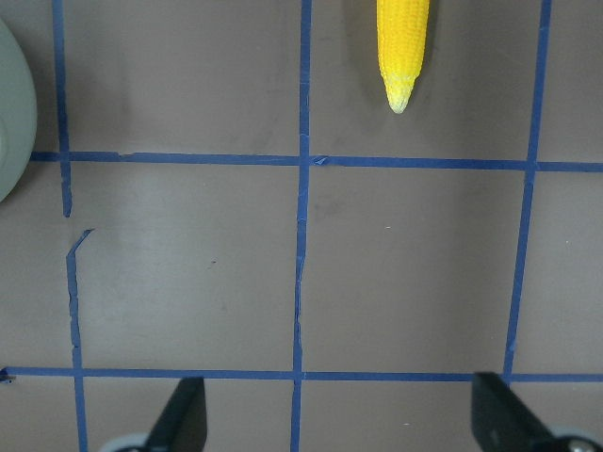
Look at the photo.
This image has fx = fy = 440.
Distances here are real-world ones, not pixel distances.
Any idea how far the spot at pixel [509, 215] is from the spot at pixel [251, 356]? Tell me briefly.
Approximately 320 millimetres.
How far from the camera would you say the spot at pixel [97, 363] is? Tell me briefly.
Close to 487 millimetres.
what is distance of the spot at pixel [206, 251] to the camera
Tell me briefly.
467 millimetres or so.
Judging from the image, how far is the spot at pixel [477, 201] from the spot at pixel [385, 207]? Answer in a sentence.
It's about 97 millimetres.
depth from camera for the spot at pixel [104, 270]
Tell me briefly.
About 468 millimetres.
What depth does the camera see the spot at pixel [385, 207] at? Tell me briefly.
461 millimetres.
the depth at the spot at pixel [251, 356]? Answer in a sentence.
I'd estimate 488 millimetres.
What is the depth value of the spot at pixel [477, 201]? Answer in a sentence.
The spot at pixel [477, 201] sits about 462 millimetres away.
